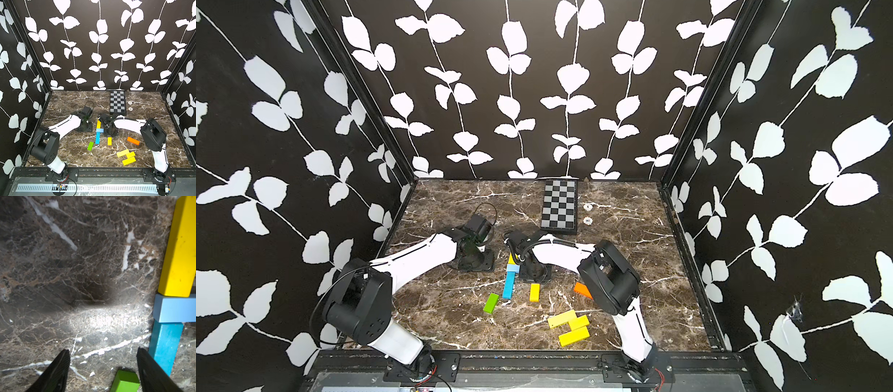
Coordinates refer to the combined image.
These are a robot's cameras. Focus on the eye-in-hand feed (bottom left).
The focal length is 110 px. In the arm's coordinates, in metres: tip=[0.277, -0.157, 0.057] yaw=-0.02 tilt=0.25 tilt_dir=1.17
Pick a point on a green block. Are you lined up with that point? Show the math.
Green block: pixel (125, 381)
Where the gripper would land: (98, 325)
Gap right in the image ≈ 0.035 m
Gap up in the image ≈ -0.071 m
Image right, in the arm's axes = (cos(yaw), sin(yaw)) = (cos(-0.02), sin(-0.02)) = (1.000, -0.020)
Image up, in the arm's axes = (-sin(yaw), cos(yaw)) = (0.020, 1.000)
Move = gap right × image right + gap up × image up = 0.035 × (1.000, -0.020) + (-0.071) × (0.020, 1.000) = (0.034, -0.072) m
Goal = tip + move = (0.277, -0.157) + (0.034, -0.072) = (0.311, -0.229) m
Length of the move = √(0.034² + (-0.072)²) = 0.080 m
Lined up (within 0.02 m)? 0.080 ≥ 0.02, so no
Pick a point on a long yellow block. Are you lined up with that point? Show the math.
Long yellow block: pixel (184, 247)
Where the gripper would land: (98, 325)
Gap right in the image ≈ 0.084 m
Gap up in the image ≈ 0.086 m
Image right, in the arm's axes = (cos(yaw), sin(yaw)) = (cos(-0.02), sin(-0.02)) = (1.000, -0.020)
Image up, in the arm's axes = (-sin(yaw), cos(yaw)) = (0.020, 1.000)
Move = gap right × image right + gap up × image up = 0.084 × (1.000, -0.020) + 0.086 × (0.020, 1.000) = (0.086, 0.084) m
Goal = tip + move = (0.277, -0.157) + (0.086, 0.084) = (0.363, -0.073) m
Length of the move = √(0.086² + 0.084²) = 0.120 m
Lined up (within 0.02 m)? 0.120 ≥ 0.02, so no
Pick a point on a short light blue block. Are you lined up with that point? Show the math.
Short light blue block: pixel (182, 308)
Where the gripper would land: (98, 325)
Gap right in the image ≈ 0.093 m
Gap up in the image ≈ 0.025 m
Image right, in the arm's axes = (cos(yaw), sin(yaw)) = (cos(-0.02), sin(-0.02)) = (1.000, -0.020)
Image up, in the arm's axes = (-sin(yaw), cos(yaw)) = (0.020, 1.000)
Move = gap right × image right + gap up × image up = 0.093 × (1.000, -0.020) + 0.025 × (0.020, 1.000) = (0.093, 0.023) m
Goal = tip + move = (0.277, -0.157) + (0.093, 0.023) = (0.370, -0.134) m
Length of the move = √(0.093² + 0.023²) = 0.096 m
Lined up (within 0.02 m)? 0.096 ≥ 0.02, so no
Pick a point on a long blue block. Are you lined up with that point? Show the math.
Long blue block: pixel (165, 349)
Where the gripper would land: (98, 325)
Gap right in the image ≈ 0.082 m
Gap up in the image ≈ -0.026 m
Image right, in the arm's axes = (cos(yaw), sin(yaw)) = (cos(-0.02), sin(-0.02)) = (1.000, -0.020)
Image up, in the arm's axes = (-sin(yaw), cos(yaw)) = (0.020, 1.000)
Move = gap right × image right + gap up × image up = 0.082 × (1.000, -0.020) + (-0.026) × (0.020, 1.000) = (0.081, -0.028) m
Goal = tip + move = (0.277, -0.157) + (0.081, -0.028) = (0.358, -0.185) m
Length of the move = √(0.081² + (-0.028)²) = 0.086 m
Lined up (within 0.02 m)? 0.086 ≥ 0.02, so no
